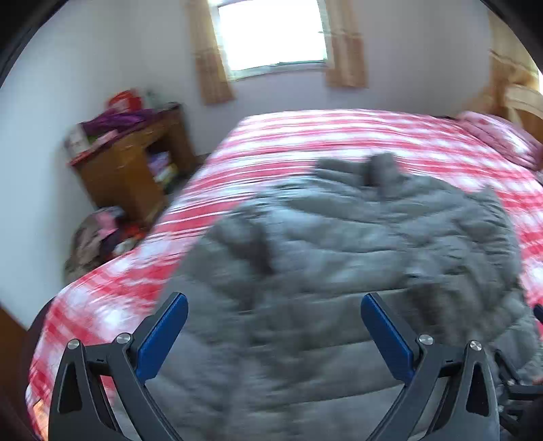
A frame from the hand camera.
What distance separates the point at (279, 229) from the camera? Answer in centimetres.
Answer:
roughly 26.1 centimetres
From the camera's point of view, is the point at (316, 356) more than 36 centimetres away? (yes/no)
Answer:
no
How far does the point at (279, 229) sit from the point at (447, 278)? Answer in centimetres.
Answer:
roughly 23.3 centimetres
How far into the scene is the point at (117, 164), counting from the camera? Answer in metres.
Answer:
roughly 1.047 metres
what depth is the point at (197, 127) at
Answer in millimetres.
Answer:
roughly 1933 millimetres
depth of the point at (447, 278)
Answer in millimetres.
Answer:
roughly 194 millimetres
